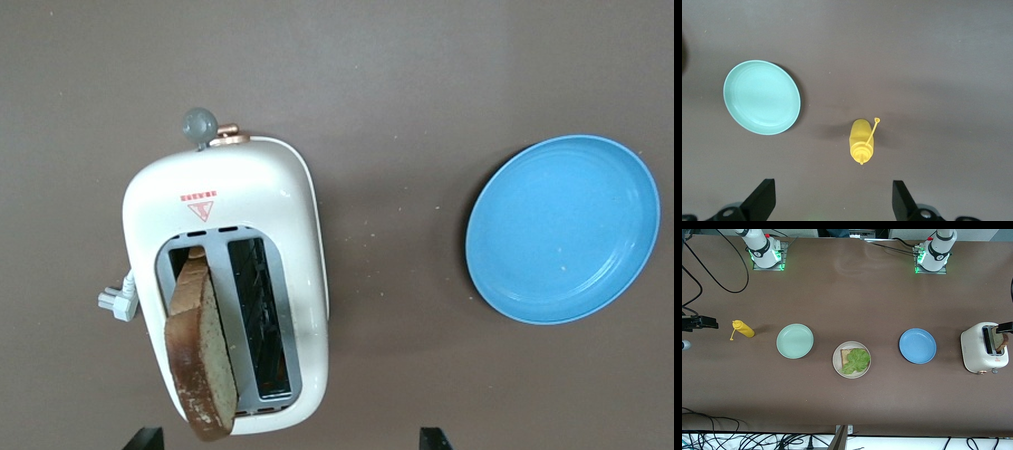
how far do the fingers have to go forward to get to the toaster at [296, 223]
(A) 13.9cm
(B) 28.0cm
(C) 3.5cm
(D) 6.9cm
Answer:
A
